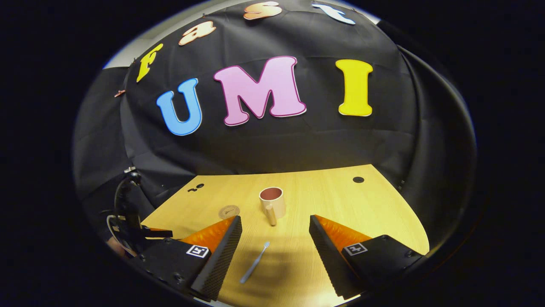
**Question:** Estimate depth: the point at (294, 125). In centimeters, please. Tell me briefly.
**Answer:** It's roughly 56.4 cm from the lens.

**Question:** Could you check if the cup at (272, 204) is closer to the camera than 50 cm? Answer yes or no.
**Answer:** Yes

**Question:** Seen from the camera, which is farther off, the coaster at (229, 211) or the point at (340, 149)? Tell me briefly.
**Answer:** The point at (340, 149) lies farther out.

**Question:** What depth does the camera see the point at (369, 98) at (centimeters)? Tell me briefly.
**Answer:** Looks like 43.9 cm.

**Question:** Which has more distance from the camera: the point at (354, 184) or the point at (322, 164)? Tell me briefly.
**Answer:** The point at (322, 164) is the more distant one.

